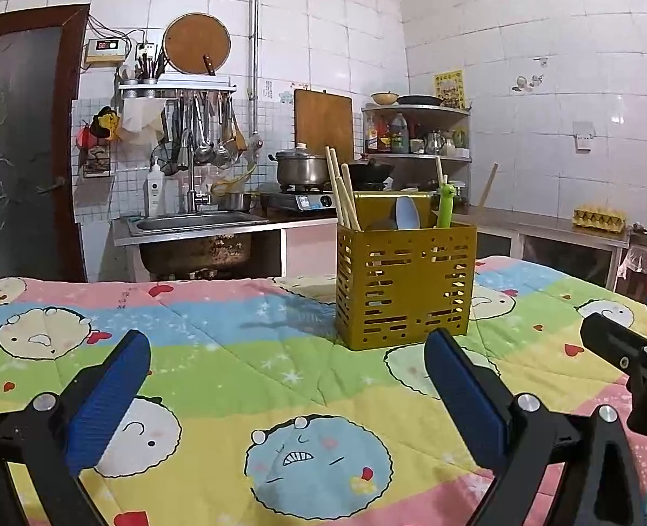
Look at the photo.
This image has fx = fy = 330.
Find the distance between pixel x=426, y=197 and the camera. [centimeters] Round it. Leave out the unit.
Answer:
41
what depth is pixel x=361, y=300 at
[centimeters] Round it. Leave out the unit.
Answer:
34
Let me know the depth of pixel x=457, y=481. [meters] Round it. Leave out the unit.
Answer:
0.17
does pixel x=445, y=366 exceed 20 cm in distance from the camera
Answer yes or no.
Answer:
no
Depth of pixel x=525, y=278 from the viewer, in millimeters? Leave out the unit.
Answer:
524
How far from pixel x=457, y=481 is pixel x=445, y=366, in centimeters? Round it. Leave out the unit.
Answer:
14
